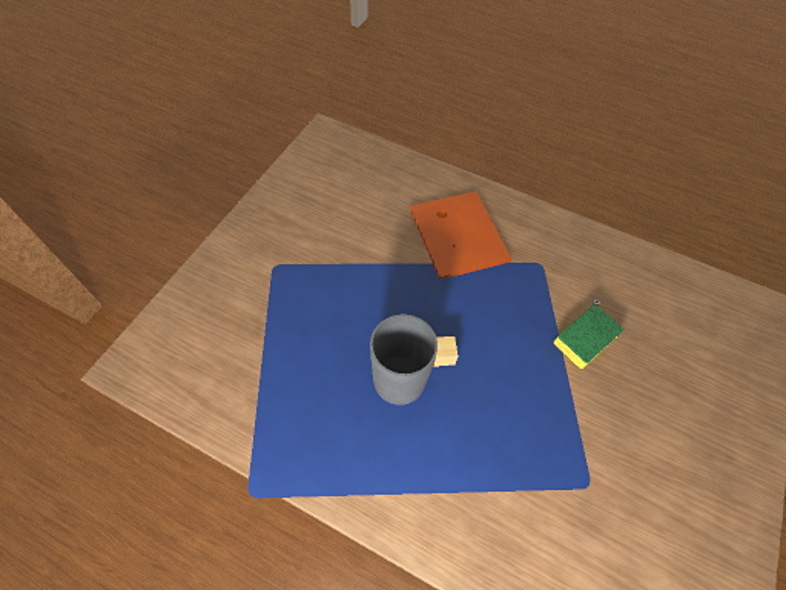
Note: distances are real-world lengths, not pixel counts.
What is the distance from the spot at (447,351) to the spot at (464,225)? Approximately 27.7 cm.
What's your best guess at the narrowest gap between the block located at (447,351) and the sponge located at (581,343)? Approximately 17.1 cm.
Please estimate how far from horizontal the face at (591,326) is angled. Approximately 0°.
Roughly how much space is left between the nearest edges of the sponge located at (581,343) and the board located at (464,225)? Approximately 15.8 cm.
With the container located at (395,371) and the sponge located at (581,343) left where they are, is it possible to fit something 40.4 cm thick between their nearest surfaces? Nope.
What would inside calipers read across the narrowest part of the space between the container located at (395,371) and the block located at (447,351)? Approximately 1.7 cm.
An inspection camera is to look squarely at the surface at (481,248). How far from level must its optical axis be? Approximately 90°.
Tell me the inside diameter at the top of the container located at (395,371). Approximately 8.6 cm.
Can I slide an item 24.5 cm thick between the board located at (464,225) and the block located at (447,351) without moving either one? Nope.
